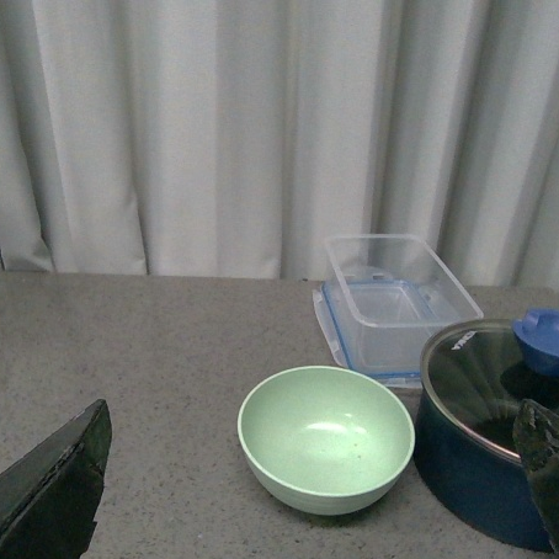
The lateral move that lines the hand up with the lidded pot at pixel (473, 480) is 6 inches to the right.
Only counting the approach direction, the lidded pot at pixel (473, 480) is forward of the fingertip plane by 7 inches.
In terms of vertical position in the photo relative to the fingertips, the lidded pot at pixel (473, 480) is further down.
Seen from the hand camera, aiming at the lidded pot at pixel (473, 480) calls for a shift down.
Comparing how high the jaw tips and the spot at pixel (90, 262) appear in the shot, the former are lower.
